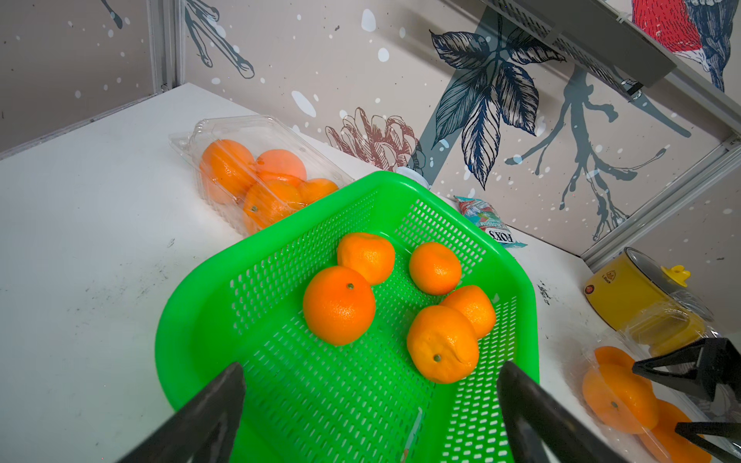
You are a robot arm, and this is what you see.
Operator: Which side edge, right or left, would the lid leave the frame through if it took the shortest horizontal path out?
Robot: right
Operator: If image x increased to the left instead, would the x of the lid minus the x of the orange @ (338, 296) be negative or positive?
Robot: negative
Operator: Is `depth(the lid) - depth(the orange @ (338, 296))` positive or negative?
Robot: positive
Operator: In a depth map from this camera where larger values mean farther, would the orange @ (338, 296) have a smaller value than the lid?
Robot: yes
